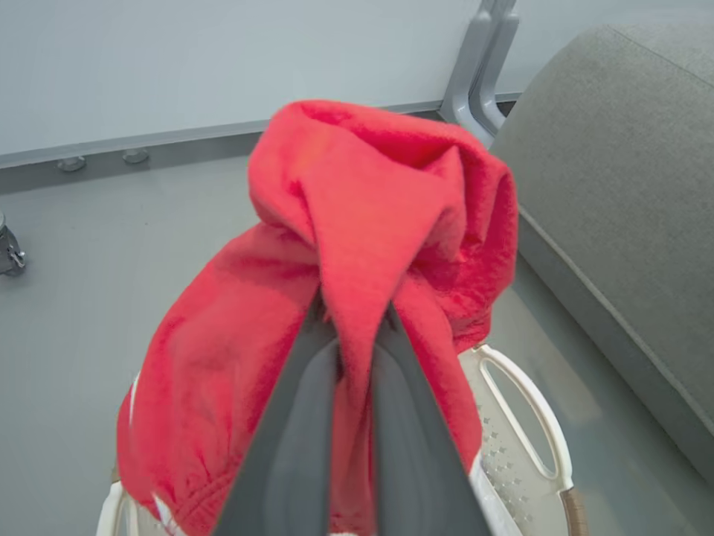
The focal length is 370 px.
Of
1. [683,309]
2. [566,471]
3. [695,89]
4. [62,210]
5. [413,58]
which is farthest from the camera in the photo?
[413,58]

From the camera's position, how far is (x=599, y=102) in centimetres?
37.1

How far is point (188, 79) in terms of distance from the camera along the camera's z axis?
46.8 centimetres

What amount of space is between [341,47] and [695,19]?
41.8 cm

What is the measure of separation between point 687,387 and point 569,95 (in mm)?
325

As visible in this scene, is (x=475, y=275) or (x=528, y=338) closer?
(x=475, y=275)

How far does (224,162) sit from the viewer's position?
1.991 ft

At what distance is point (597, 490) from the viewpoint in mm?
411

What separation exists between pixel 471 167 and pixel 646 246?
0.346 metres

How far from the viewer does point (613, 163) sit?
368 mm

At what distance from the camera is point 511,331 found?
510 millimetres

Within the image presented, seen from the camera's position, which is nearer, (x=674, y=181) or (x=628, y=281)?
(x=674, y=181)

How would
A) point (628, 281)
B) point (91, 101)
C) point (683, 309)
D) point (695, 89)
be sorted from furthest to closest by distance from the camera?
point (91, 101), point (628, 281), point (683, 309), point (695, 89)

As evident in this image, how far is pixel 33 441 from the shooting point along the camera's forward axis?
340mm

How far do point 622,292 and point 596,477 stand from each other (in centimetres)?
21.3

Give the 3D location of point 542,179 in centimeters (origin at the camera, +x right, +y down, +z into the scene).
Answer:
(22.6, -10.8, 44.6)

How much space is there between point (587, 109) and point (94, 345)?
603 mm

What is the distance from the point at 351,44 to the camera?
0.530 meters

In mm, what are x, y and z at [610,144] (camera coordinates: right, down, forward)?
(257, -125, 368)

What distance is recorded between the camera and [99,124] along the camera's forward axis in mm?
462

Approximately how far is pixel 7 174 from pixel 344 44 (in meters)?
0.559

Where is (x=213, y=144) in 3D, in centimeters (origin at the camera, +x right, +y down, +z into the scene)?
(-25.4, -22.0, 62.7)

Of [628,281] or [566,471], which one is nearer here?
[566,471]
